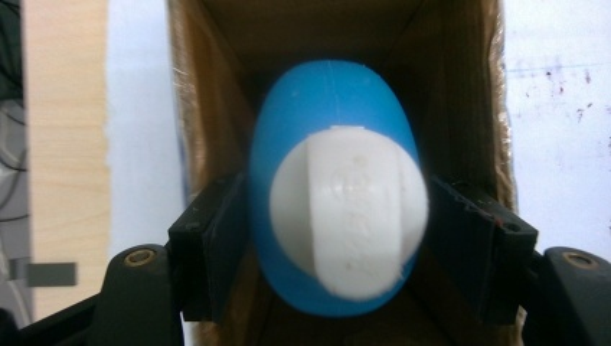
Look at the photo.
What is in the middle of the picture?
A blue bottle with a white cap

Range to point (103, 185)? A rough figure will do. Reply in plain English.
0.28 metres from the camera.

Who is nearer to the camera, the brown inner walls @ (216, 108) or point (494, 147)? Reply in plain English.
I'd say point (494, 147).

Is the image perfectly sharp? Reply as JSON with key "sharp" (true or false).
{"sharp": false}

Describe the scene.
A blue bottle with a white cap is seen from above, with an open brown cardboard box around and below it. Black gripper fingers are on either side of the bottle. Around the box are white paper-like surfaces, with a pale wooden surface and some cables at the left.

